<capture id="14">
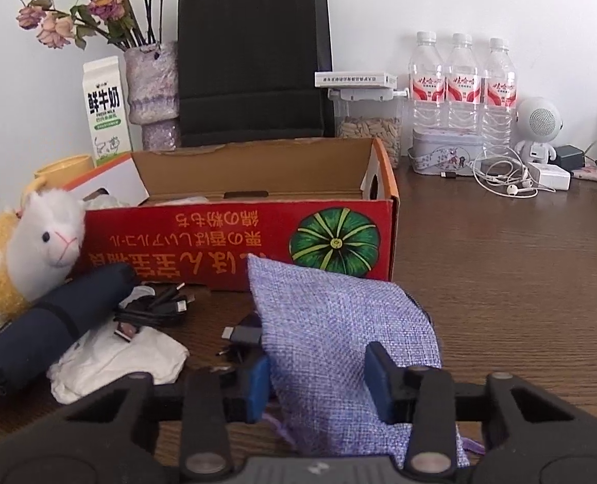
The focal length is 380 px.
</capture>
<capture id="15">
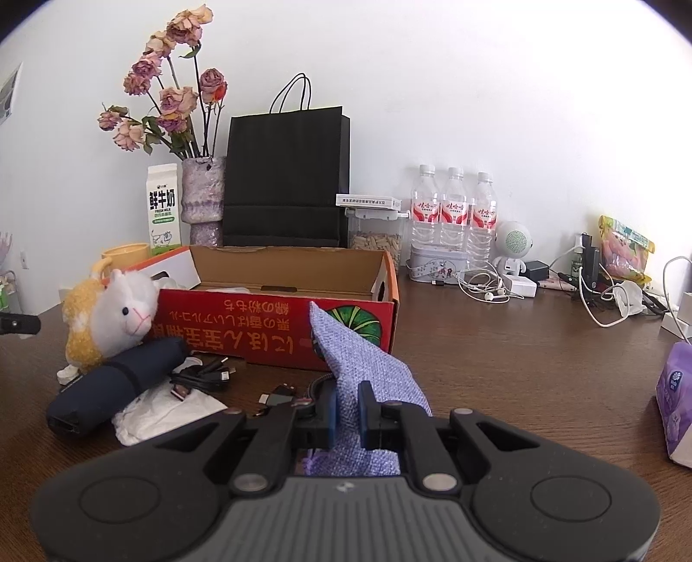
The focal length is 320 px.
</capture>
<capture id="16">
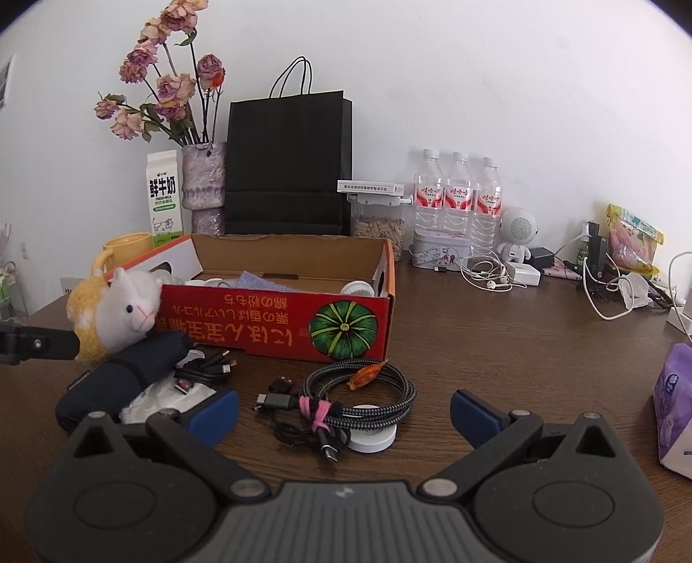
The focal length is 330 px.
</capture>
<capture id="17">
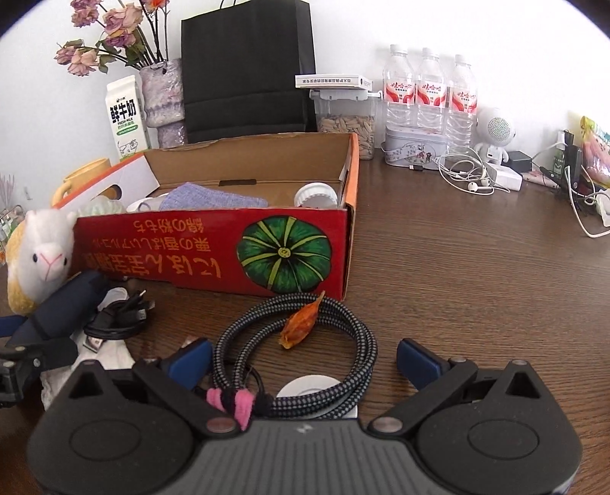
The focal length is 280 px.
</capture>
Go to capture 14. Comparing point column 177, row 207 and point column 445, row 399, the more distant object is point column 177, row 207.
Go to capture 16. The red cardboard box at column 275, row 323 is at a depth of 284mm.
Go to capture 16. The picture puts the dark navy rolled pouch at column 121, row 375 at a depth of 196mm.
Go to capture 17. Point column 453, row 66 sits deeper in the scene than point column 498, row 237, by 123mm.
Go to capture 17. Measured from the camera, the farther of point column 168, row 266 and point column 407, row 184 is point column 407, row 184.
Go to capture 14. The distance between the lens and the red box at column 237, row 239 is 257mm.
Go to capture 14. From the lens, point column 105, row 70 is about 588mm away.
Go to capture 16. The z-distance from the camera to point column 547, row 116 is 562mm.
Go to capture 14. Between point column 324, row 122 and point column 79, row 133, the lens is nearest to point column 324, row 122.
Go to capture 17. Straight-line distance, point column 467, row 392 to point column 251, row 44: 555mm.
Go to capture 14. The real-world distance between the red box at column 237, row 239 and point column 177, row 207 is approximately 47mm.
